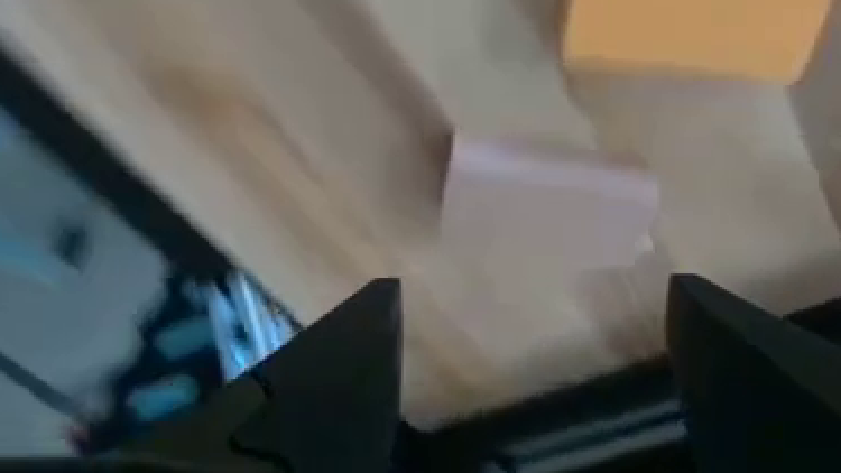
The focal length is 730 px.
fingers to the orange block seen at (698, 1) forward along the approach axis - 0.08 m
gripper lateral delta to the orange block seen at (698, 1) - 0.04 m right
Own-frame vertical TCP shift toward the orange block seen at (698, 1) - up
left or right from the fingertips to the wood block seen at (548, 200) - right
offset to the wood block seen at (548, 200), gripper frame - 0.01 m right / 0.03 m down / 0.12 m forward
